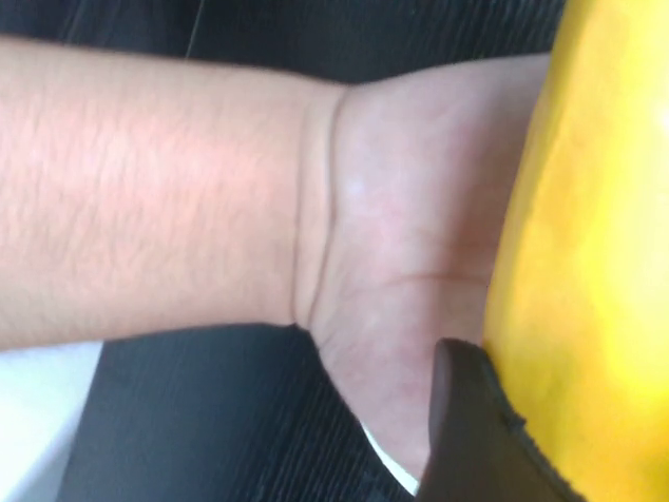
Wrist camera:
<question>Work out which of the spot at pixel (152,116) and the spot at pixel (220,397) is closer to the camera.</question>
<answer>the spot at pixel (152,116)</answer>
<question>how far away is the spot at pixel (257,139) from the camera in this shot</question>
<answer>15.8 cm</answer>
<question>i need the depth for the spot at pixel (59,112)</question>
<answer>15.3 cm</answer>
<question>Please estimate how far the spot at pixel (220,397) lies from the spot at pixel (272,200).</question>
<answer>25.3 cm</answer>
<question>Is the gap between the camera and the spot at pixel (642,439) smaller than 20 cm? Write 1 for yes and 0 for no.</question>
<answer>1</answer>
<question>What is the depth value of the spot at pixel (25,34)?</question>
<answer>39.9 cm</answer>
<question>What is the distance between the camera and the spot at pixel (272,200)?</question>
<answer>16.0 cm</answer>
